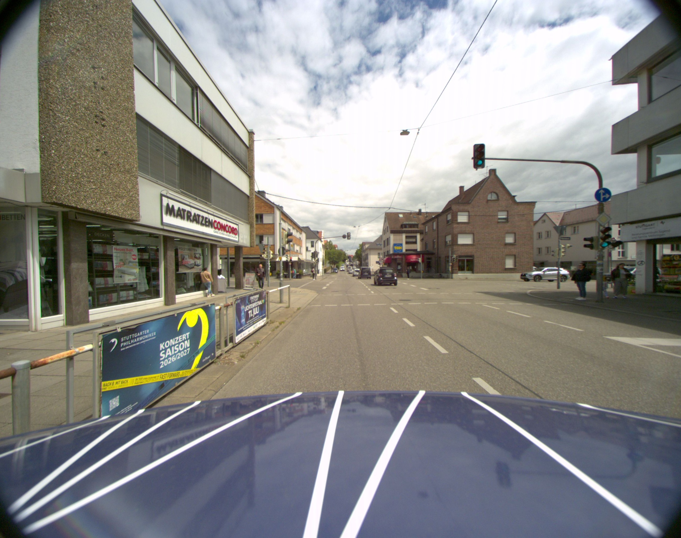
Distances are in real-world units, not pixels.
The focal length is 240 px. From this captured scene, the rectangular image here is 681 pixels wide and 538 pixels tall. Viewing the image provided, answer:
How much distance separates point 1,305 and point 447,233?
36734 mm

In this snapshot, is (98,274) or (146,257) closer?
(98,274)

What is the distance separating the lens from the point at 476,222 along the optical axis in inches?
1246

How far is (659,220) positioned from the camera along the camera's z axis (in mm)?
10858

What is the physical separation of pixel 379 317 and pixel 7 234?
9562 millimetres

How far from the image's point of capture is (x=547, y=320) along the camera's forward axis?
24.1ft

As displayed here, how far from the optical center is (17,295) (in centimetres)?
543

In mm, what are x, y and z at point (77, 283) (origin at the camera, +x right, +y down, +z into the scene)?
(-6812, 304, 6166)

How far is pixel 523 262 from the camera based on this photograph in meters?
31.6

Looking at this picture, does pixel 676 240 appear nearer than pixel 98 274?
No

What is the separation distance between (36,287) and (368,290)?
48.3 feet

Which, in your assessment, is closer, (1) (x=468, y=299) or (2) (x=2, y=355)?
(2) (x=2, y=355)

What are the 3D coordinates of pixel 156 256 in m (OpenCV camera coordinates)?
(-7.08, -0.58, 9.15)

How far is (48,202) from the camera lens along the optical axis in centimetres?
512

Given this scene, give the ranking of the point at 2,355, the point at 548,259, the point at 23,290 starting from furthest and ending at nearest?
the point at 548,259 → the point at 23,290 → the point at 2,355

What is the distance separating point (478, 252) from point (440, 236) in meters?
6.28

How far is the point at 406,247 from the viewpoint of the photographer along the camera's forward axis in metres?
54.2

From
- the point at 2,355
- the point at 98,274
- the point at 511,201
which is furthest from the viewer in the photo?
the point at 511,201

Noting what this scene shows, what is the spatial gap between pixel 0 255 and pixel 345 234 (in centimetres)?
2995

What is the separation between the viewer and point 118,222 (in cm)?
670

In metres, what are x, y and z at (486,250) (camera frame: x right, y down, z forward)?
(19.17, -2.83, 31.70)

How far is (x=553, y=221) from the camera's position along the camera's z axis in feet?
125

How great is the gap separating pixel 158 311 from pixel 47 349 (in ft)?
13.6
